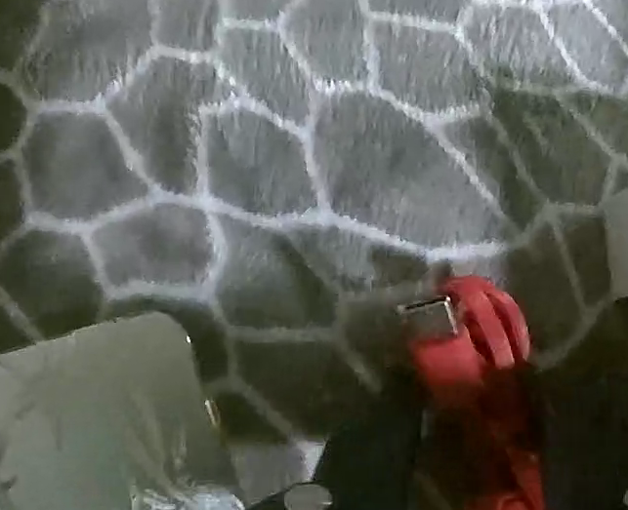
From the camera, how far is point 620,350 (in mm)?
139

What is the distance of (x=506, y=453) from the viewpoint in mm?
117

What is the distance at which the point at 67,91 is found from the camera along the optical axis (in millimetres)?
136

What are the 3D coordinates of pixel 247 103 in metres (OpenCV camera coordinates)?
(-0.017, -0.035, 0.141)

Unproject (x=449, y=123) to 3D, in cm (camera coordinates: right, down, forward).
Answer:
(3.4, -3.3, 14.7)

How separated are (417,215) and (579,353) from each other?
5.3 cm

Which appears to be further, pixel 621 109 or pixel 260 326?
pixel 621 109

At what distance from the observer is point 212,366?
0.415ft

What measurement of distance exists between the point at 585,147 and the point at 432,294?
0.063 metres

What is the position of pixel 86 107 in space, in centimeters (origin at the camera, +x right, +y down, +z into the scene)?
(-5.6, -3.4, 13.5)

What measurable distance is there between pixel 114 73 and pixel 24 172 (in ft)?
0.105

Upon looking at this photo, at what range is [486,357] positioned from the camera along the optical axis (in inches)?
4.86

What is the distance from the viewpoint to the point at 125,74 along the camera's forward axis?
138 mm

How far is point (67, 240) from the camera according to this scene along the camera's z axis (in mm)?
128

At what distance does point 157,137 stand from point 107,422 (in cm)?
6.4

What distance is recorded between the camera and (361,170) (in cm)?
14.1

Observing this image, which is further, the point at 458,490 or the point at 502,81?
the point at 502,81

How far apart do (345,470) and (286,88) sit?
9.1 cm

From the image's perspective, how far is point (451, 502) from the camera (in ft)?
0.408

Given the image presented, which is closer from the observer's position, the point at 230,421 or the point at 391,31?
the point at 230,421

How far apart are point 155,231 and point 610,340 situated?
0.373 ft
